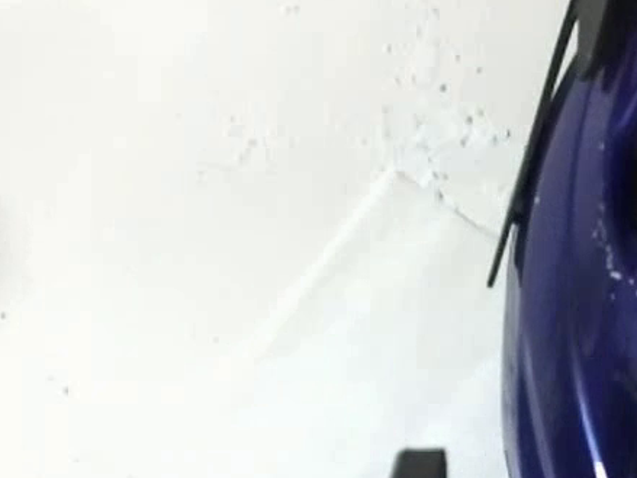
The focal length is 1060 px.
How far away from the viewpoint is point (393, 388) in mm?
343

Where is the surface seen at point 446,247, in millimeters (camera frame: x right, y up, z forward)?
(38, -2, 319)

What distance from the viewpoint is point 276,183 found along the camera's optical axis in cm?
31.8

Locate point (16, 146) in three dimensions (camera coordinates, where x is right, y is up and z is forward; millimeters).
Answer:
(-81, 25, 324)

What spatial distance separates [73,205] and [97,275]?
23 mm

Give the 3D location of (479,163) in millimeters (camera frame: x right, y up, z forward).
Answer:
(46, 22, 306)

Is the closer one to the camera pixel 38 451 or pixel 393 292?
pixel 393 292

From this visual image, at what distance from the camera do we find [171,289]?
33.7 cm

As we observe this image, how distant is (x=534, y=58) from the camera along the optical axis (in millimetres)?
291

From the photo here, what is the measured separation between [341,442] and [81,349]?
0.281ft

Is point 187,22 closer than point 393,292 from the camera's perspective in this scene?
Yes

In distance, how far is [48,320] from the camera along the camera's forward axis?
34.8 centimetres

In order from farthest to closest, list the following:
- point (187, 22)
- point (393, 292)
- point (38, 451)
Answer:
point (38, 451) → point (393, 292) → point (187, 22)

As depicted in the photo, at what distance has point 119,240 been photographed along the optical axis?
13.10 inches

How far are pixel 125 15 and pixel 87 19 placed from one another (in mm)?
10

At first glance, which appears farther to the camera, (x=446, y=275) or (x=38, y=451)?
(x=38, y=451)

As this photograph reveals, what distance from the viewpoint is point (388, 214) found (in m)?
0.317

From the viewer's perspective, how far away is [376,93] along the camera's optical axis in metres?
0.302

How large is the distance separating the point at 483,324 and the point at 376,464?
0.216ft

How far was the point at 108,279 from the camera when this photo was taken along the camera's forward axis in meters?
0.338

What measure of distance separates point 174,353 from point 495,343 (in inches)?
3.95

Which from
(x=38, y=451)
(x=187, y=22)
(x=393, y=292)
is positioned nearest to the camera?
(x=187, y=22)

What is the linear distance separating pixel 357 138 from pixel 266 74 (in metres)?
0.030
